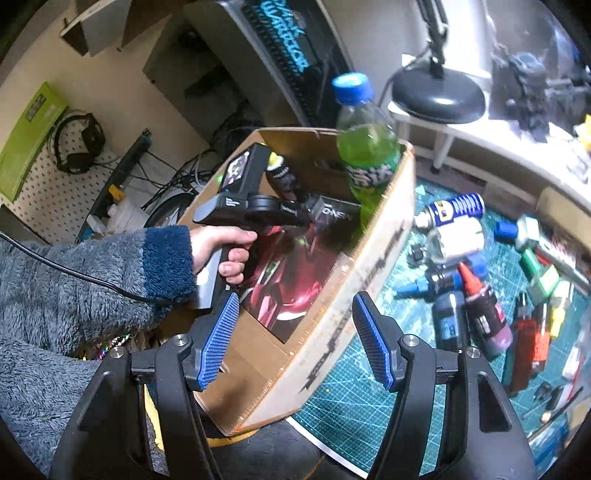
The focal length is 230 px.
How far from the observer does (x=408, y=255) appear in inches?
12.03

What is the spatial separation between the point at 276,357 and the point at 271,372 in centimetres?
2.6

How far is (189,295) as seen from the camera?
229mm

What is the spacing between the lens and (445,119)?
20.9cm

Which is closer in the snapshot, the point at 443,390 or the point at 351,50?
the point at 443,390

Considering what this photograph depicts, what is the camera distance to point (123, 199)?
1.785ft

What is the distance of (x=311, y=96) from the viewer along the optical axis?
0.961 ft

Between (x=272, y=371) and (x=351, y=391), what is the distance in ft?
0.398

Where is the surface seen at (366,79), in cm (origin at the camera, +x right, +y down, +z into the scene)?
(5.7, -12.5, 14.2)

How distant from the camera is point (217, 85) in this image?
679 millimetres

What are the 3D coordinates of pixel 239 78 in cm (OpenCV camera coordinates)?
(-7.9, -23.4, 27.0)

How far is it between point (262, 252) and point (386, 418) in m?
0.342

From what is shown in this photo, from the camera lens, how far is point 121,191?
0.576 metres

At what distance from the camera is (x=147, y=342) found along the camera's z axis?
1.417 feet

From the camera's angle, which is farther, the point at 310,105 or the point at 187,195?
the point at 187,195

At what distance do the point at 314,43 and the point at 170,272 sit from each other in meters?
0.366

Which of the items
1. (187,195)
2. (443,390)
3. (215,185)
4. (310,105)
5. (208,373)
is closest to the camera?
(208,373)

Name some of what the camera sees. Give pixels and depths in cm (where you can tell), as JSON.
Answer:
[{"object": "box", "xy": [332, 332], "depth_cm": 20.2}, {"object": "green soda bottle", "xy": [369, 155], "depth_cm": 18.5}, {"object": "green cutting mat", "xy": [369, 398], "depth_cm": 23.3}, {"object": "fuzzy blue-grey sleeve", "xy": [92, 288]}]
